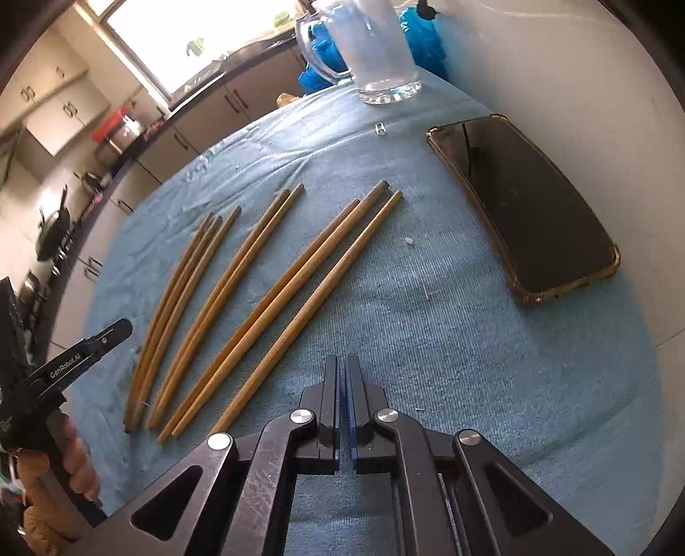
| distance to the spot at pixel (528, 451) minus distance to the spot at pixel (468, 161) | -7 centimeters |
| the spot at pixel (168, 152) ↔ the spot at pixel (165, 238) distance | 133 centimeters |
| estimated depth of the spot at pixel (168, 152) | 110 centimeters |
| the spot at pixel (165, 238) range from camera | 29 centimeters |
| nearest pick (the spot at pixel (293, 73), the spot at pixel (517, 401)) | the spot at pixel (517, 401) |
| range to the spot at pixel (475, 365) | 11 centimeters |
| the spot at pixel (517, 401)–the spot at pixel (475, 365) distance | 3 centimeters |
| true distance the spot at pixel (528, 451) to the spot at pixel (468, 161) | 17 centimeters |
